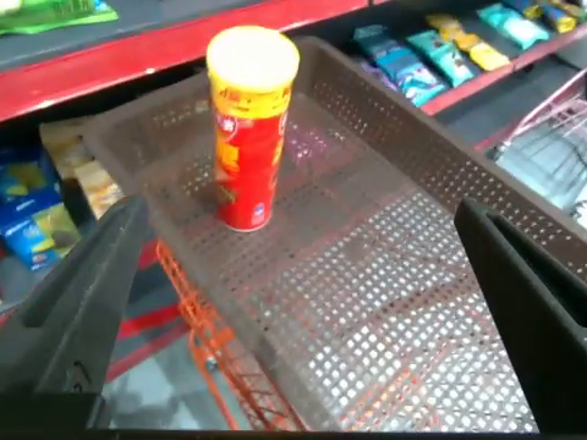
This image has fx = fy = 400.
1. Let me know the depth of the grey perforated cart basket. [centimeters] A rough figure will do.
~45 centimeters.
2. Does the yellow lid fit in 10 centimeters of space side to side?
Yes.
